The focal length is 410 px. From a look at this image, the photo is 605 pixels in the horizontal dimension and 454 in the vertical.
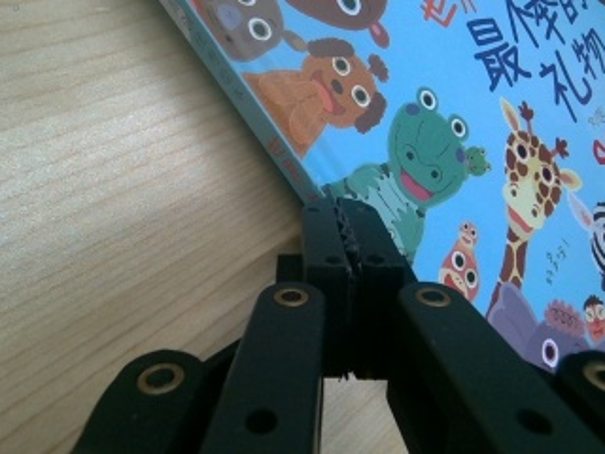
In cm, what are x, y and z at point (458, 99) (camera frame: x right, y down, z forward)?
(6.0, -4.9, 16.0)

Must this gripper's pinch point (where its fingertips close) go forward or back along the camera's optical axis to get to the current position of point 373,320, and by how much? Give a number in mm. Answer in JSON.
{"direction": "back", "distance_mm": 31}

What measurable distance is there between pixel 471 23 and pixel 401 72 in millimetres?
55

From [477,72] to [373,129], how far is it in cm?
7.1

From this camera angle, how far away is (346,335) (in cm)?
8.0

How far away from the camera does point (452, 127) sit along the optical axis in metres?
0.153

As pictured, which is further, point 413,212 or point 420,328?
point 413,212

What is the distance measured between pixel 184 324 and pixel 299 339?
1.97 inches

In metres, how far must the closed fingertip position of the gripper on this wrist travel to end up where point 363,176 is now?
0.022

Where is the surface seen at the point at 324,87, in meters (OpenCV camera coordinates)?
(0.006, -0.040, 0.120)

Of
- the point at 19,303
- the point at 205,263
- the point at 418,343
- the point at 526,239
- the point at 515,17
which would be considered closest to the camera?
the point at 418,343

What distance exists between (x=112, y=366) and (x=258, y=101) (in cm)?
7.1

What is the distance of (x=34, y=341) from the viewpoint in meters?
0.086

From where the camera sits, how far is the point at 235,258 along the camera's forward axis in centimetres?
11.2

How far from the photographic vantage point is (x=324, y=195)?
0.107 metres

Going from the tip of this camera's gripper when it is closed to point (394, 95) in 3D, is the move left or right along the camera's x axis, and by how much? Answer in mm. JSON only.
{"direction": "right", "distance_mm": 23}

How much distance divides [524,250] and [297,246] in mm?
98

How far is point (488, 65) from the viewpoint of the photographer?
0.565 ft

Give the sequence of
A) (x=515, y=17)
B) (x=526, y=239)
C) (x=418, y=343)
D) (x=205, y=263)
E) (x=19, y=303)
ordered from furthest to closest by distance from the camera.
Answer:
(x=515, y=17) → (x=526, y=239) → (x=205, y=263) → (x=19, y=303) → (x=418, y=343)

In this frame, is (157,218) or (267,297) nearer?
(267,297)

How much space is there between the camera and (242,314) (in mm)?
110

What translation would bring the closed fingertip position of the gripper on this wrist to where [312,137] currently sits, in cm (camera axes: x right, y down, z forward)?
(-0.5, -2.7, 0.1)

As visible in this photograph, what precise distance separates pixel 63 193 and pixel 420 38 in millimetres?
131

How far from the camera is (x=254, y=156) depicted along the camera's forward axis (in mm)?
117

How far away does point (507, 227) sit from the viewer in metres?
0.160

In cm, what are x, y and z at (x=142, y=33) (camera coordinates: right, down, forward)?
(-4.3, -5.3, 11.0)

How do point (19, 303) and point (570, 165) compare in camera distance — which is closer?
point (19, 303)
